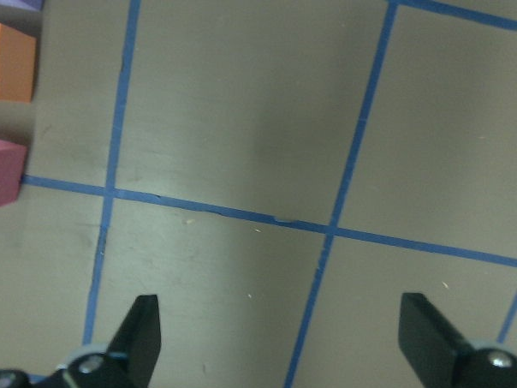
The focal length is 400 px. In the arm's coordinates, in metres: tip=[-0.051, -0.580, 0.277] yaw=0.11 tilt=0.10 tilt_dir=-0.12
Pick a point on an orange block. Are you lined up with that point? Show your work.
Orange block: at (2, 53)
Going straight down, the gripper lands at: (241, 183)
Gap right in the image ≈ -0.201 m
Gap up in the image ≈ 0.124 m
Image right, in the arm's axes = (cos(yaw), sin(yaw)) = (cos(0.11), sin(0.11)) = (0.994, 0.110)
Image up, in the arm's axes = (-sin(yaw), cos(yaw)) = (-0.110, 0.994)
Move = gap right · image right + gap up · image up = -0.201 · (0.994, 0.110) + 0.124 · (-0.110, 0.994) = (-0.213, 0.101) m
Target = tip + move = (-0.051, -0.580) + (-0.213, 0.101) = (-0.264, -0.479) m
Length of the move = √((-0.213)² + 0.101²) = 0.236 m
Lined up (within 0.02 m)? 0.236 ≥ 0.02, so no
